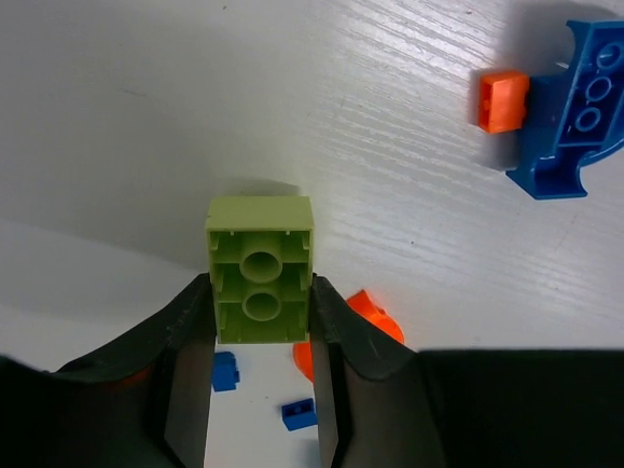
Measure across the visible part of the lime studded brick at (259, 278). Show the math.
True size ~ 4.9 cm
Edges: (259, 196), (259, 342)
Size in the image = 342 - 196 = 146 px
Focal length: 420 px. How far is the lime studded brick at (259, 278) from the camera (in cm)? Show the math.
Distance from the camera = focal length * true size / size in the image = 420 * 4.9 / 146 = 14.1 cm
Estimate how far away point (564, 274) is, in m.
0.166
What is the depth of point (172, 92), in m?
0.122
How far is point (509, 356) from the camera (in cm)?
3.4
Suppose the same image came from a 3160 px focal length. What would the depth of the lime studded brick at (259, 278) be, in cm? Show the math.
Distance from the camera = focal length * true size / size in the image = 3160 * 4.9 / 146 = 106.1 cm
